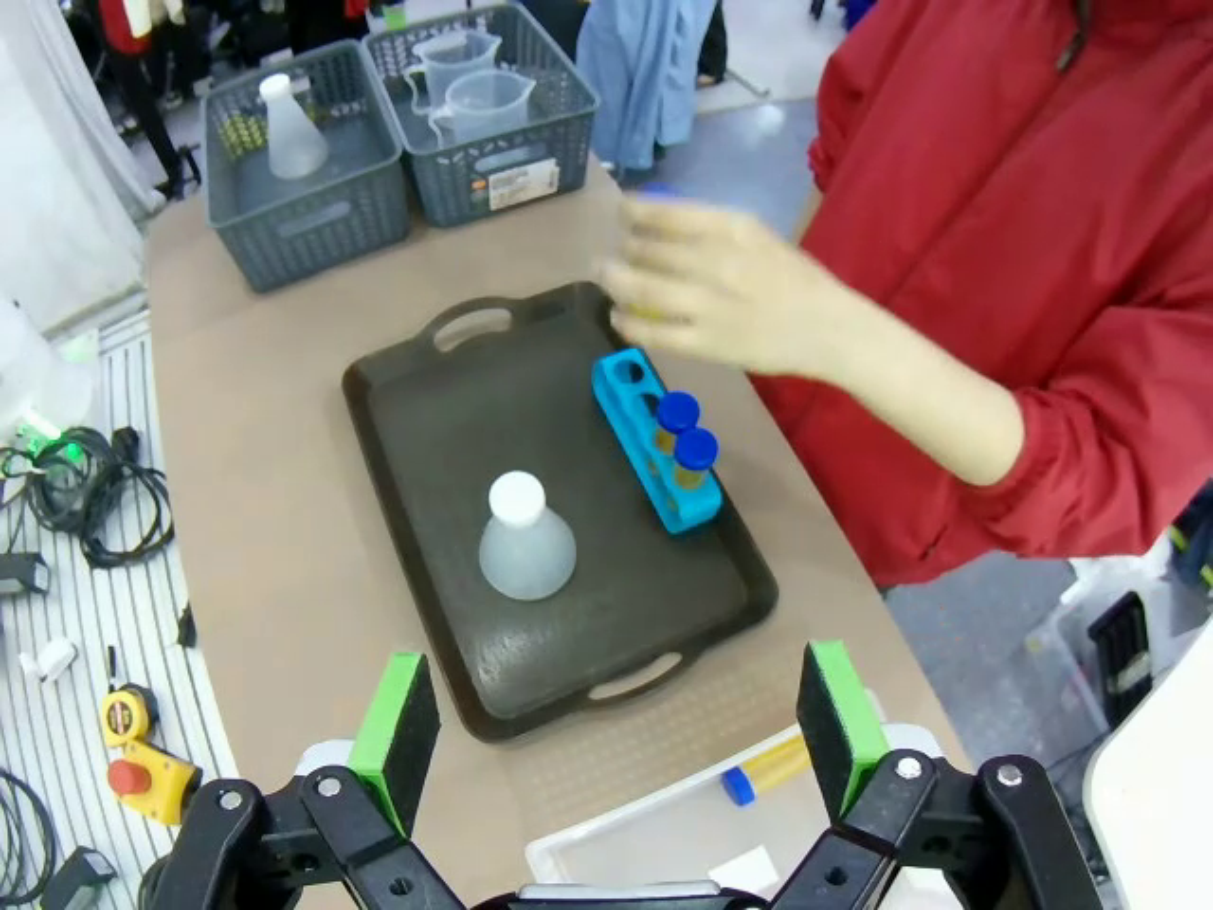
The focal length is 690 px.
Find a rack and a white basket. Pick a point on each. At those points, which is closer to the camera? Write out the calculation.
Rack: at (626, 389), depth ~ 60.9 cm
White basket: at (626, 835), depth ~ 50.6 cm
Comparison: 50.6 < 60.9
Answer: white basket
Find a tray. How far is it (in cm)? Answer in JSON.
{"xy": [427, 493], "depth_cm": 61.9}
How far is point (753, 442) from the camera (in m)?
0.662
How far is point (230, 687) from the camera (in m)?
0.535
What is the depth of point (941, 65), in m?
0.414
